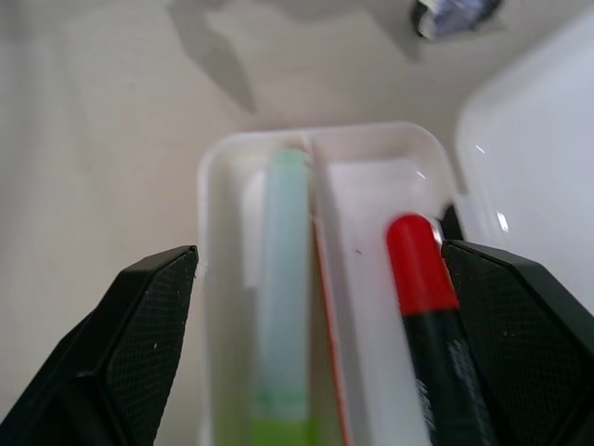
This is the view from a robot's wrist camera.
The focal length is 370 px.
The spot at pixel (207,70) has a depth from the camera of 16.3cm.
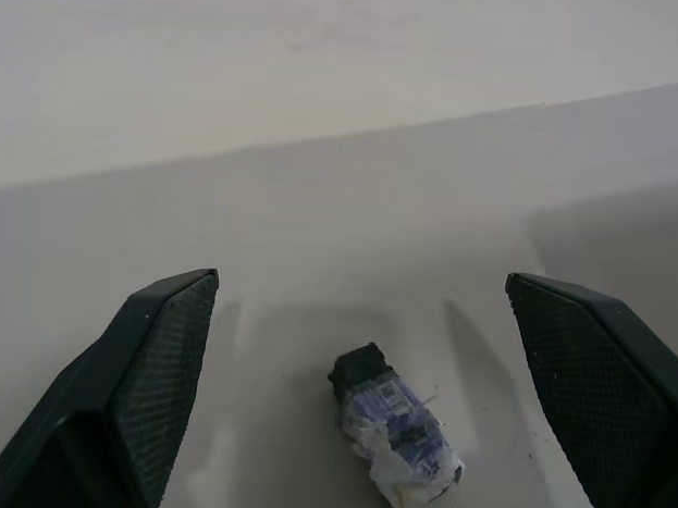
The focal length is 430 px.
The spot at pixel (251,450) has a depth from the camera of 10.1cm.
